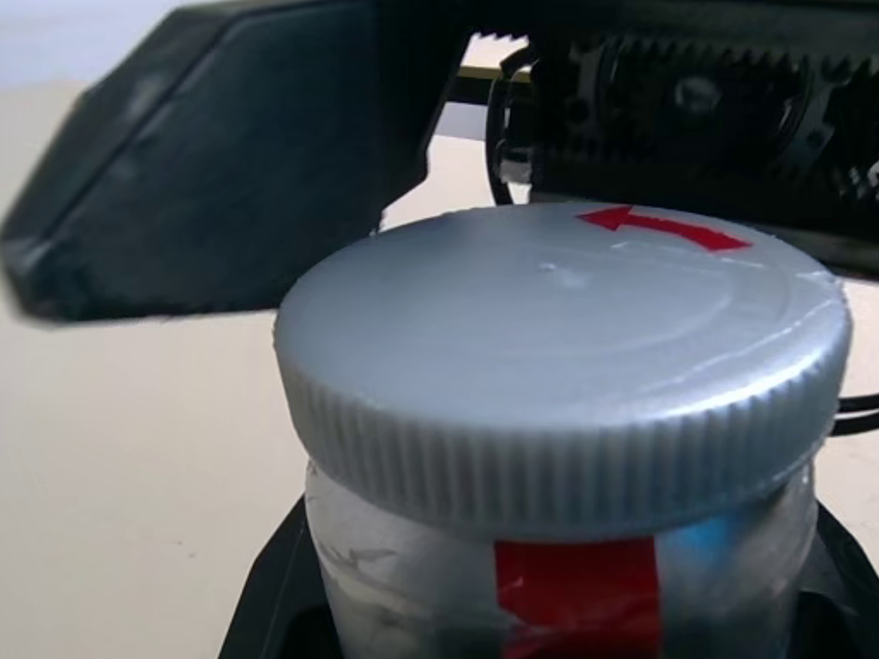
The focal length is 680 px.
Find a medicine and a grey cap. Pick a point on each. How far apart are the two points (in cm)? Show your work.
Medicine: pixel (563, 409), depth: about 5.5 cm
Grey cap: pixel (536, 371), depth: about 5.9 cm
Gap across the image: about 0.4 cm
Depth gap = 5.9 - 5.5 = 0.4 cm
Distance = sqrt(gap across the image^2 + depth gap^2) = sqrt(0.4^2 + 0.4^2) = 0.6 cm
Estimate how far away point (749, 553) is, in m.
0.067
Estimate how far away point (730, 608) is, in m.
0.067
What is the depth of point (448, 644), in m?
0.067
